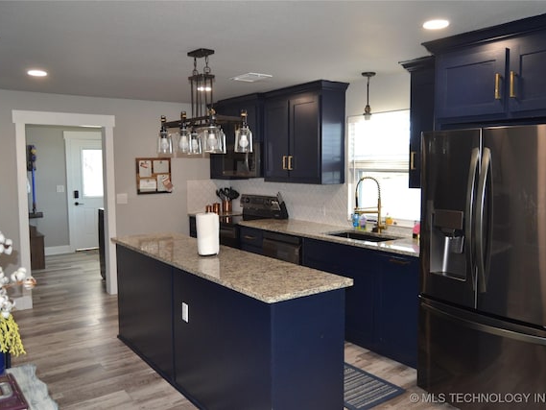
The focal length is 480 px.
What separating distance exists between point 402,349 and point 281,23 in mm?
2482

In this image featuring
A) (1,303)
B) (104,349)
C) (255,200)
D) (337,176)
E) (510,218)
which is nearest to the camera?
(1,303)

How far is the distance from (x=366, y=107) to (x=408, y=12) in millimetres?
1931

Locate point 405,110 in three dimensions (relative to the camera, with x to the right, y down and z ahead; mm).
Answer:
(1186, -842, 4249)

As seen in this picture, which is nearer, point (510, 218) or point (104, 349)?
point (510, 218)

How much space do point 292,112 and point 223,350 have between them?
287cm

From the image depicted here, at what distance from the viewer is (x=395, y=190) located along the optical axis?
4.47 metres

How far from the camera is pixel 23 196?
5.06 m

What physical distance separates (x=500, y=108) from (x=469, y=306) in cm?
119

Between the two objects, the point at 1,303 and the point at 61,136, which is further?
the point at 61,136

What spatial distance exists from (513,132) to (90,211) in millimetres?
7813

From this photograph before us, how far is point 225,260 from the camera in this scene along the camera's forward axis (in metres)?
3.13

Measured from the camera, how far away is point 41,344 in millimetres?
4140

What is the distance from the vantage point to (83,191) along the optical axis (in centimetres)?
873

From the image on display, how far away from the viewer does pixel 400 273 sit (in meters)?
3.52

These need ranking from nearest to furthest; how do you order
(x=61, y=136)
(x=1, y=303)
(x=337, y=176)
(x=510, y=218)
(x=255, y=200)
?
(x=1, y=303) < (x=510, y=218) < (x=337, y=176) < (x=255, y=200) < (x=61, y=136)

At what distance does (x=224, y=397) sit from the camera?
109 inches

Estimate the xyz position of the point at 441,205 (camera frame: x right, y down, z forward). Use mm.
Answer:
(1033, 0, 2901)

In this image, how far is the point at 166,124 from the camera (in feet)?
11.0

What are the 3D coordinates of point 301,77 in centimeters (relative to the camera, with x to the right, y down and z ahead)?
(26, -117, 435)

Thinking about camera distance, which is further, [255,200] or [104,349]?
[255,200]

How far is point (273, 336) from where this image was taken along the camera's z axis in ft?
7.72

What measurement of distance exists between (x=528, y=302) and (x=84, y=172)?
7.92 m
